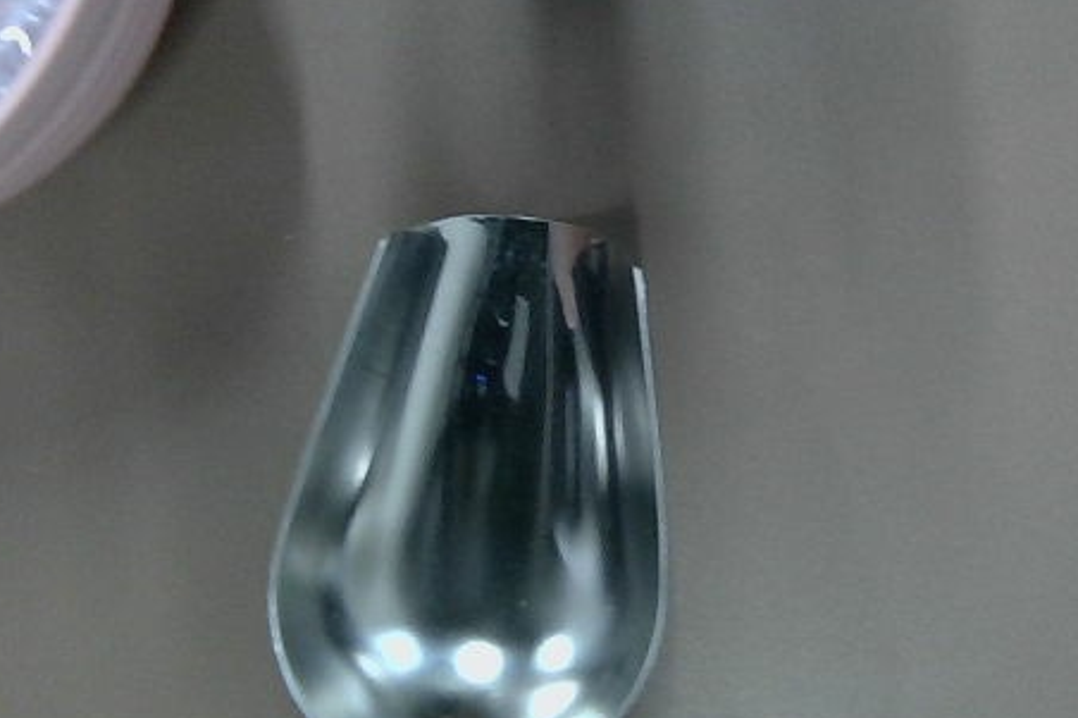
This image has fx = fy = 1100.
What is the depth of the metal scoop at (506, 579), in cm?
27.8
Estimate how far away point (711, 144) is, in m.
0.30
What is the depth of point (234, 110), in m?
0.31
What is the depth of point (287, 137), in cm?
30.8
